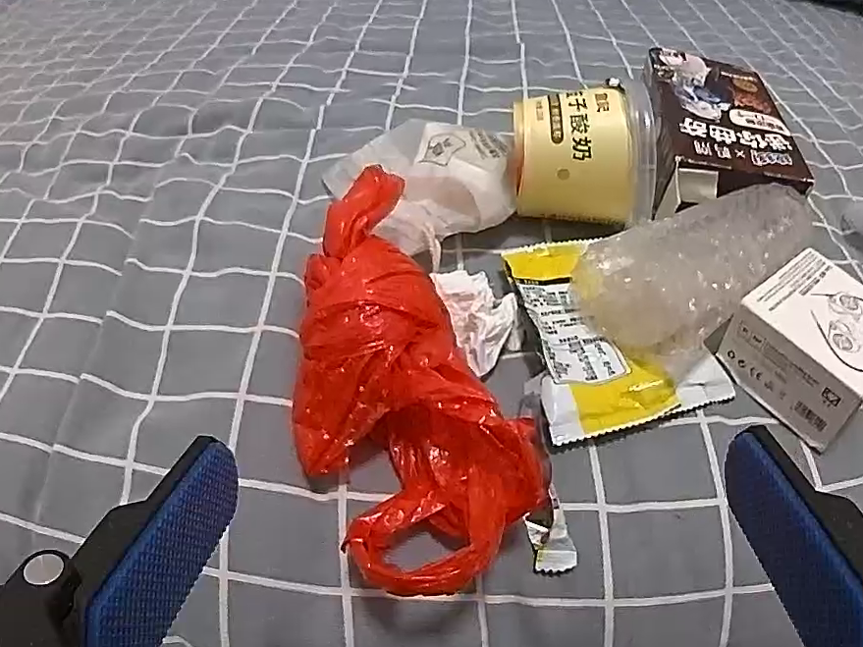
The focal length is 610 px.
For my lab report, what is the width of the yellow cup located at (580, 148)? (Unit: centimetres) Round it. about 7 centimeters
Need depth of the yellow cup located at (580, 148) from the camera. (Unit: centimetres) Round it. about 29 centimeters
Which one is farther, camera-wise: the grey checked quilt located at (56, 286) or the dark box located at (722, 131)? the dark box
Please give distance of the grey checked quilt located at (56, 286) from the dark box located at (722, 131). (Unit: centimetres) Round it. about 40 centimeters
